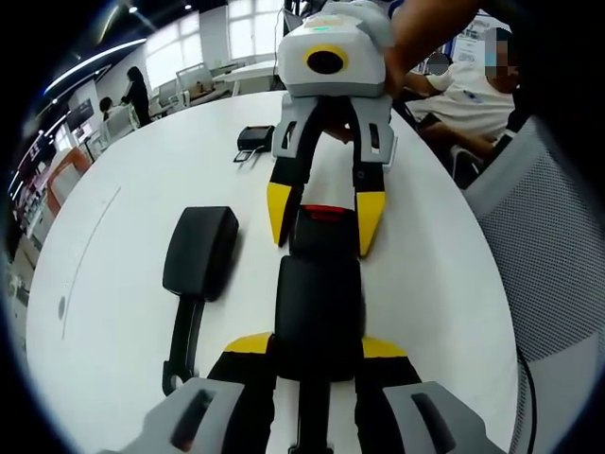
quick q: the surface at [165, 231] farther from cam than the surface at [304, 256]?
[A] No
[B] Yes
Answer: [B]
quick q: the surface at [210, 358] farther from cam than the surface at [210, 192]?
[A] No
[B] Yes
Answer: [A]
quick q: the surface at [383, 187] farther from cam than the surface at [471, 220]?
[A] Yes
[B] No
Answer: [B]
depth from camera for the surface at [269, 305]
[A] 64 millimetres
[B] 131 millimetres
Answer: [B]
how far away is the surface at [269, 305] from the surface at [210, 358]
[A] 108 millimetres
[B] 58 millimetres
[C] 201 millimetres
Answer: [B]
